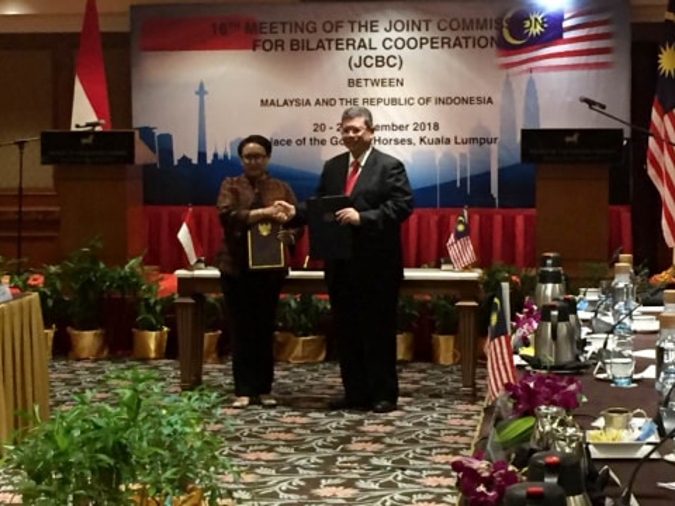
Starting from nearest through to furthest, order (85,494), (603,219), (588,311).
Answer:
(85,494) → (588,311) → (603,219)

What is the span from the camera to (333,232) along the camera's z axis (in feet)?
20.6

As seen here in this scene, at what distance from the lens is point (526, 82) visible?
10346 millimetres

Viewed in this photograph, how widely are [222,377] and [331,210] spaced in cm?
185

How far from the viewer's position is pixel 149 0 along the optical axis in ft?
36.8

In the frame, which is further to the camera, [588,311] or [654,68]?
[654,68]

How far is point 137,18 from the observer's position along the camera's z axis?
34.9 ft

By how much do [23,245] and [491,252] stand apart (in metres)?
4.16

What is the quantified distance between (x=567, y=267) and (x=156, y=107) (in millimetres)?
4350

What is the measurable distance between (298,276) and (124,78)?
5.18m

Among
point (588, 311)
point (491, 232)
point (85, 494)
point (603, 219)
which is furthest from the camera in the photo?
point (491, 232)

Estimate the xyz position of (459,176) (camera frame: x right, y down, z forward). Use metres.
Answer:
(0.98, -0.62, 10.46)

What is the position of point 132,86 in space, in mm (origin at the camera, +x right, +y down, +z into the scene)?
(-1696, -1381, 10633)

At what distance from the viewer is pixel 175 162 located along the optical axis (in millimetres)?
10610

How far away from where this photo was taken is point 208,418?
8.43 feet

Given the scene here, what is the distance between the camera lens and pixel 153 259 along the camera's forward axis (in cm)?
1047

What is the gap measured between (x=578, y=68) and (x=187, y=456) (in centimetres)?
838

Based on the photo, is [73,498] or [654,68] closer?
[73,498]

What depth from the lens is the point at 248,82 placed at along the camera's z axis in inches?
417

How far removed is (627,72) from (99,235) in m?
4.37

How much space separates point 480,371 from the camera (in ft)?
26.2

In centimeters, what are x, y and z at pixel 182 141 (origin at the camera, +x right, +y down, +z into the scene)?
(-128, -92, 1060)
